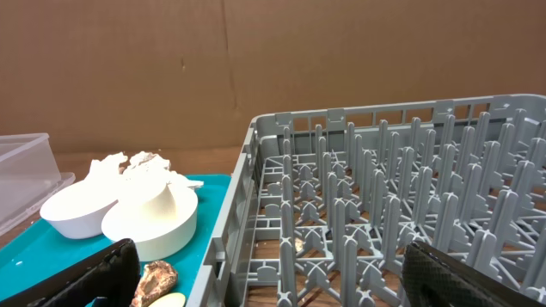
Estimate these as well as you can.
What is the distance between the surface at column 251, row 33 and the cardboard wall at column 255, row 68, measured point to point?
67 millimetres
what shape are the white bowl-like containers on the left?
They look round with curved sides.
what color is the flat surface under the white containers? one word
Teal
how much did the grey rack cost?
Can't tell the rack's price from a photo.
